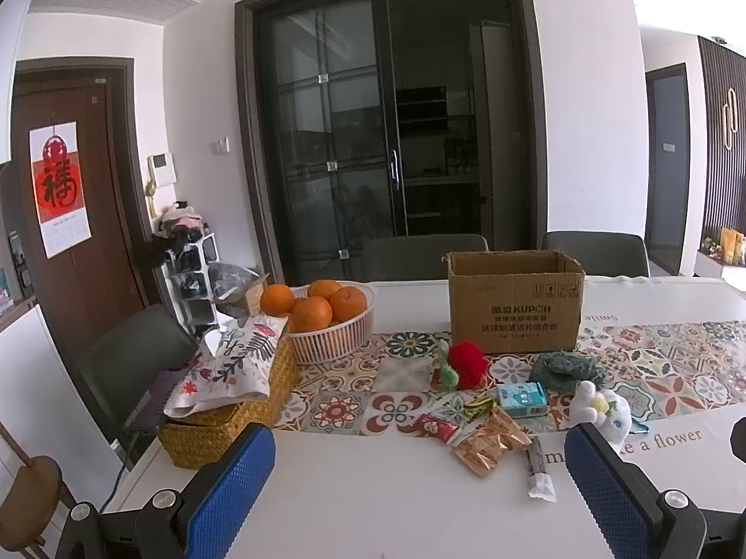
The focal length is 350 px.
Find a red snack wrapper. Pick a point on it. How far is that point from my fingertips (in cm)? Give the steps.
Where the fingertips would meet: pixel (418, 417), depth ≈ 13.1 cm
Red snack wrapper: pixel (431, 425), depth ≈ 46.7 cm
Forward = object depth - fingertip depth = 46.7 - 13.1 = 33.6 cm
Right of the fingertips ≈ 1.6 cm
Down from the fingertips ≈ 10.2 cm
Total distance = sqrt(forward^2 + right^2 + down^2) = sqrt(33.6^2 + 1.6^2 + 10.2^2) = 35.2 cm
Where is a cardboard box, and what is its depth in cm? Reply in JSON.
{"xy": [510, 301], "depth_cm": 57.8}
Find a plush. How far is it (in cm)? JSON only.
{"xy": [606, 410], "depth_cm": 39.9}
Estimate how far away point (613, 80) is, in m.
1.26
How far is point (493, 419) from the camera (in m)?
0.45
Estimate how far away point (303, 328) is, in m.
0.60
